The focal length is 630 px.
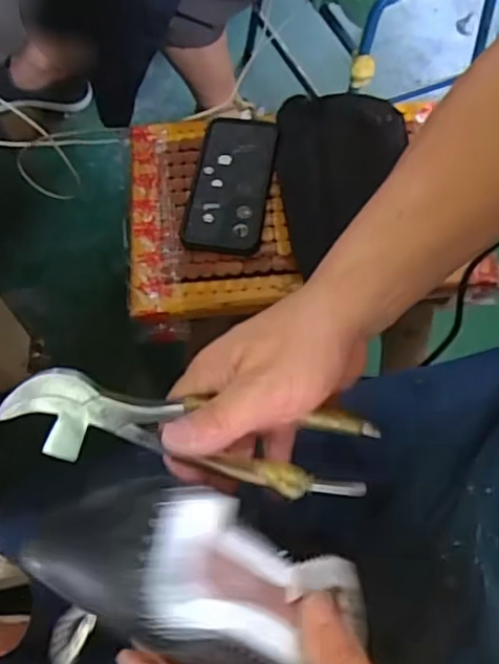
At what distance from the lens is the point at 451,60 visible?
153.4 centimetres

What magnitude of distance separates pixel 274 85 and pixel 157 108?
271mm

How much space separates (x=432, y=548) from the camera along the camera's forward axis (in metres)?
0.41

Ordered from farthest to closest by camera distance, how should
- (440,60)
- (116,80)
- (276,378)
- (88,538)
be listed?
(440,60) > (116,80) > (276,378) > (88,538)

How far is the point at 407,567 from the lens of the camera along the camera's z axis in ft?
1.35

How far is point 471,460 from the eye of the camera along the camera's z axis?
16.10 inches

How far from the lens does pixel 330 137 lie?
0.62m

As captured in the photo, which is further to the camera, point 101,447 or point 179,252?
point 101,447

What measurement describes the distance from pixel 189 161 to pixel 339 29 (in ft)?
2.00

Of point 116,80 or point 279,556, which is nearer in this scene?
point 279,556

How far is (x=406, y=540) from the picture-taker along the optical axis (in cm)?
40.8

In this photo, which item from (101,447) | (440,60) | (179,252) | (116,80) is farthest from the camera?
(440,60)

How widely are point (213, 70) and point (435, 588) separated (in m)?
0.91

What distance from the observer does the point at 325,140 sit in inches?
24.29

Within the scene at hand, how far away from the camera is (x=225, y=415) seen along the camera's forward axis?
0.31 m

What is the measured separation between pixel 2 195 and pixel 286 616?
114.9 centimetres

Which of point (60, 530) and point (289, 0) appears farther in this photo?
point (289, 0)

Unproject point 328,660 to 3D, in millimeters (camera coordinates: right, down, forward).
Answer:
(35, 148, 294)

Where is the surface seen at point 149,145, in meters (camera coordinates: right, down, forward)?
(-0.112, -0.209, 0.683)

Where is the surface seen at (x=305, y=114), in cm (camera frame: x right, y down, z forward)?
(5.8, -22.6, 64.1)

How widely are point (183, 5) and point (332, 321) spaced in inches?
29.65

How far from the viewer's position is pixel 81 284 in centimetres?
113.8
